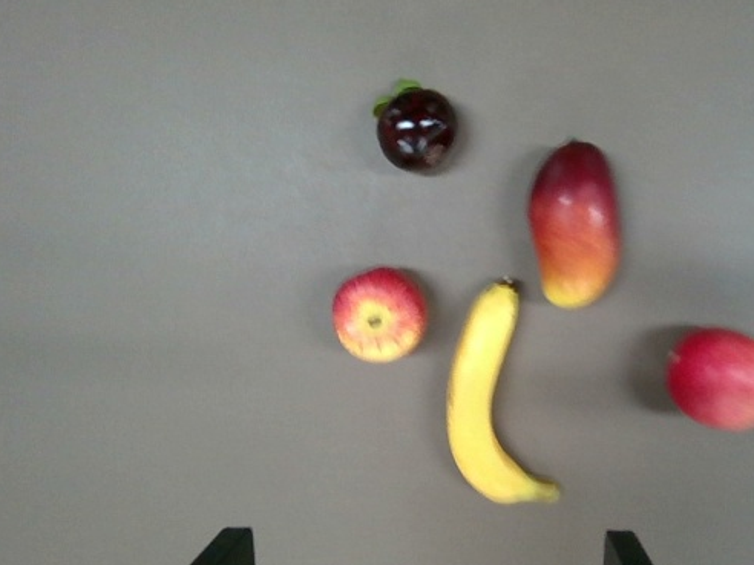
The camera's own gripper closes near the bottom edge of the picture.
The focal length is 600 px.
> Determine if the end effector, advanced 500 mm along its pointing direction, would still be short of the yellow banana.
No
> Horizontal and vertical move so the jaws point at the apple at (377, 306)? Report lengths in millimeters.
55 left, 60 up
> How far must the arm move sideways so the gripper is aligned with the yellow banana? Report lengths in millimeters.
26 right
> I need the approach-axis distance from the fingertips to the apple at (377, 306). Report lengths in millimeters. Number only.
279
